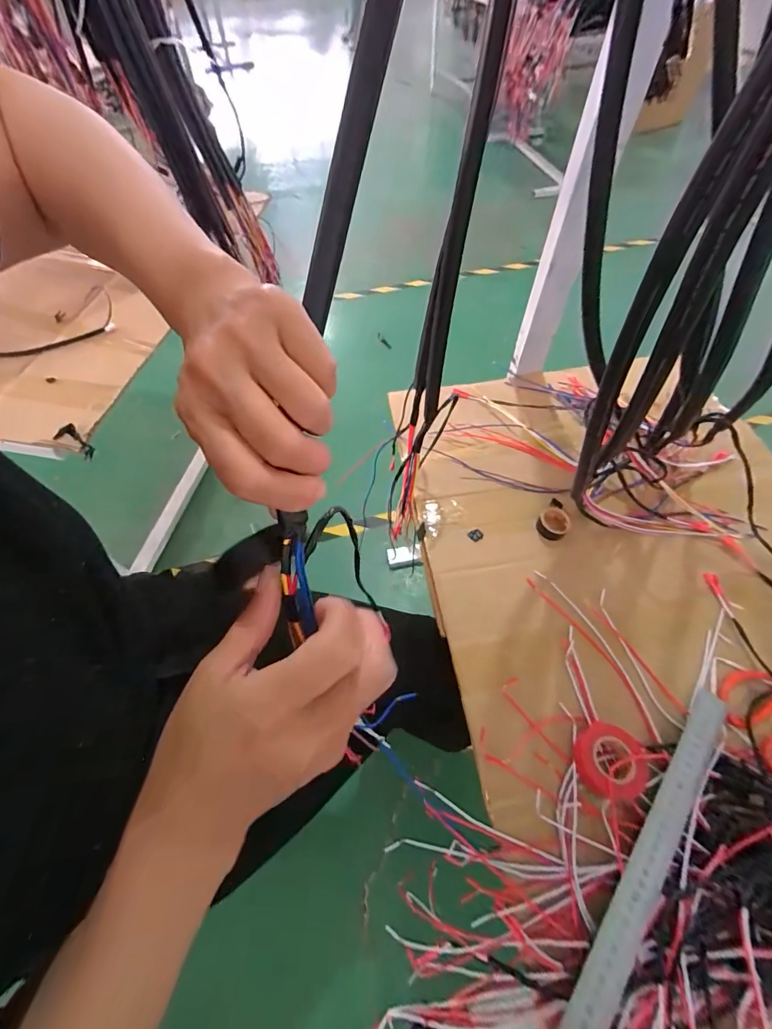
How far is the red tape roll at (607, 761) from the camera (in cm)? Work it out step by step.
Edge pixels: (611, 724), (611, 801)
Physical span ~ 7.2 cm
Span in pixels = 801 - 724 = 77 px
Focal length ~ 400 px
Distance = focal length * physical span / span in pixels = 400 * 7.2 / 77 = 37.4 cm
